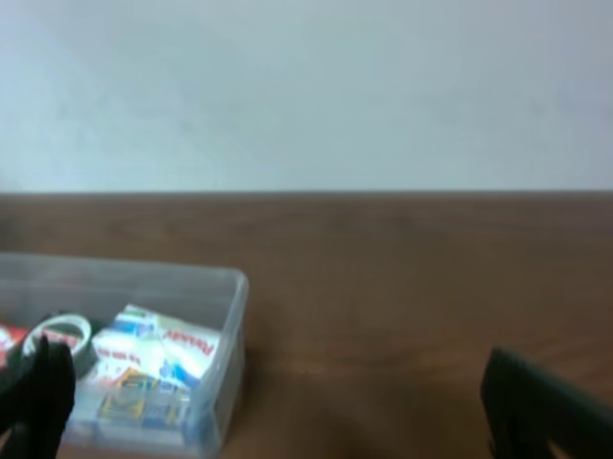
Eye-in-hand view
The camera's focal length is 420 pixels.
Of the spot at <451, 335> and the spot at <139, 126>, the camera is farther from the spot at <139, 126>.
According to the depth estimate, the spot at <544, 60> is 56 centimetres from the camera.
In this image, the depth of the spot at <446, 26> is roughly 54 centimetres.
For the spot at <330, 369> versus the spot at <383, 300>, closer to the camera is the spot at <330, 369>.
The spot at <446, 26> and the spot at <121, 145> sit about 50 centimetres from each other.
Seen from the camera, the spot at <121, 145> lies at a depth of 65 centimetres.
